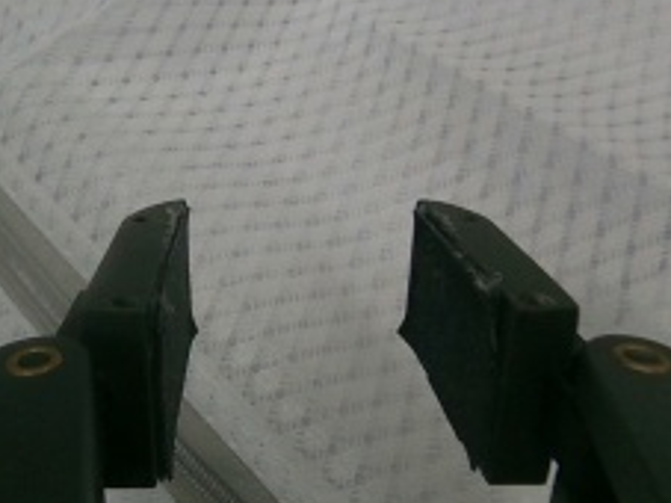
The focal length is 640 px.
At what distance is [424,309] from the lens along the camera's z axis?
10.3 centimetres

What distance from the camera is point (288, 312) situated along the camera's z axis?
5.89 inches

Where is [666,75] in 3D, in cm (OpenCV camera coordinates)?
(8.5, -4.6, 17.4)

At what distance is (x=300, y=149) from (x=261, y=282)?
0.039 m

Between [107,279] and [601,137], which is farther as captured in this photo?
[601,137]

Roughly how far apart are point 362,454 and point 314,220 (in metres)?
0.056

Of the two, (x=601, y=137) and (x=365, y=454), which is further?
(x=601, y=137)

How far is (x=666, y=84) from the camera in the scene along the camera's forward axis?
173 millimetres

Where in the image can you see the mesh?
(468, 42)

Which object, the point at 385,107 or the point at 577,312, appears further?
the point at 385,107

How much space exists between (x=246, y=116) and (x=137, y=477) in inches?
4.56

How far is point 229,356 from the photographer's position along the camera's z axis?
0.144 m

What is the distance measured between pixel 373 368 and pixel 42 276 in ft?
0.272

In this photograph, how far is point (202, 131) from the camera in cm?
16.9

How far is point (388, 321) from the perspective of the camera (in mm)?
151

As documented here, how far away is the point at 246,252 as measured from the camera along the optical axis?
156 mm

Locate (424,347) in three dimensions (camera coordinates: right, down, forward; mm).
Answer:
(14, 15, 104)

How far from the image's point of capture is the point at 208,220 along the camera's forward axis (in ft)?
0.524
